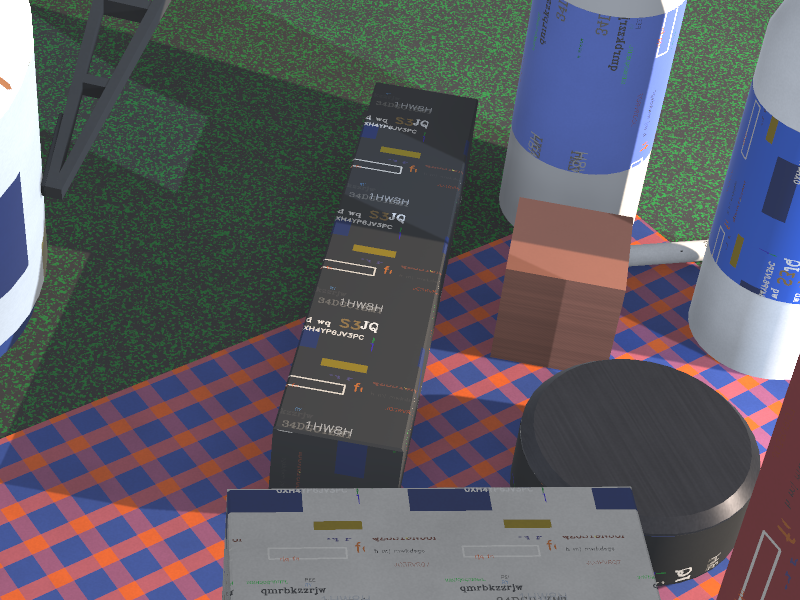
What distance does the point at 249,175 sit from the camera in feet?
2.493

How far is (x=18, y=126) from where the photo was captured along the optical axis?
1.148 feet

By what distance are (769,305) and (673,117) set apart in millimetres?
181

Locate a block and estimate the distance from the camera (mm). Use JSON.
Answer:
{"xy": [562, 285], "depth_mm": 656}

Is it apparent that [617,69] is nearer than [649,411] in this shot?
No

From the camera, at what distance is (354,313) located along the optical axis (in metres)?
0.639

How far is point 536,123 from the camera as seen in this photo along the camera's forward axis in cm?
71.1

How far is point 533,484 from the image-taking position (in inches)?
23.66

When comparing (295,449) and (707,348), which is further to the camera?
(707,348)

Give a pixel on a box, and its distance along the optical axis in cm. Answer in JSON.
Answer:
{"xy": [376, 297], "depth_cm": 64.7}

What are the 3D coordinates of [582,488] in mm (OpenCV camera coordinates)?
(57, 59, 544)

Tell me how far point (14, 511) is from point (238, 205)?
19.2 cm

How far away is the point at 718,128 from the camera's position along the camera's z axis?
2.698 feet

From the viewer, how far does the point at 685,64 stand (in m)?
0.862

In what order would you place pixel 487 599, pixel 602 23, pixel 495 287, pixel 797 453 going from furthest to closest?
1. pixel 495 287
2. pixel 602 23
3. pixel 487 599
4. pixel 797 453

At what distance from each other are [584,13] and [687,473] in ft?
0.607

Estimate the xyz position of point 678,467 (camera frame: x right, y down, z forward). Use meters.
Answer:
(0.096, 0.058, 0.601)

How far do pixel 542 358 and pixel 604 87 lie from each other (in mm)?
109

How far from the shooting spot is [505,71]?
841 millimetres
